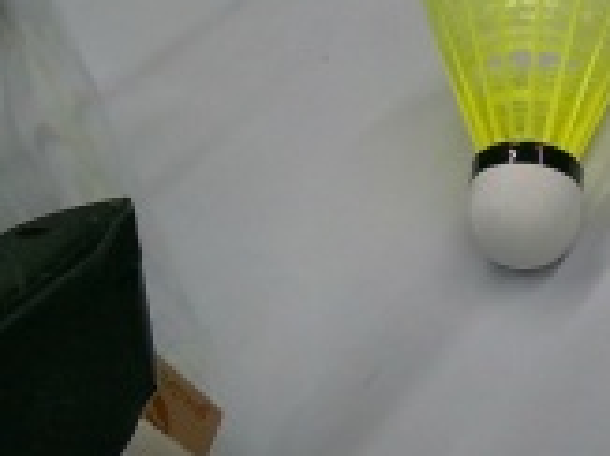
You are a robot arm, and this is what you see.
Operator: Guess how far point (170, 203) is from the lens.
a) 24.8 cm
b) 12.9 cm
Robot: a
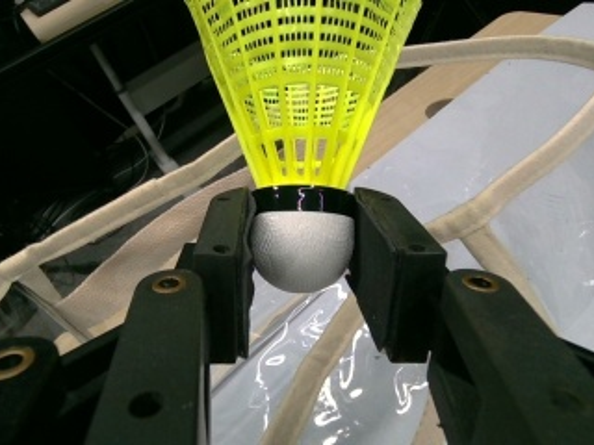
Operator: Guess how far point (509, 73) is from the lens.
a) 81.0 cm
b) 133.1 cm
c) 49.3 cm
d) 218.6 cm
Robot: c
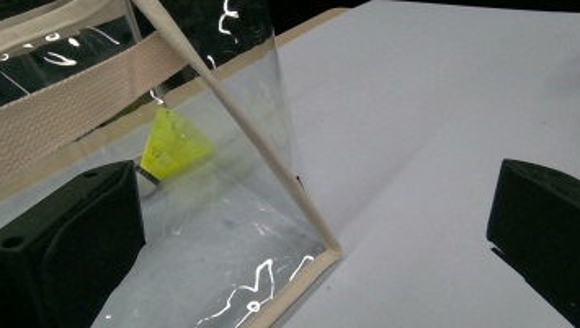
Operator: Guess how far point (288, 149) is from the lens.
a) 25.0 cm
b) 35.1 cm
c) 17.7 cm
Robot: b
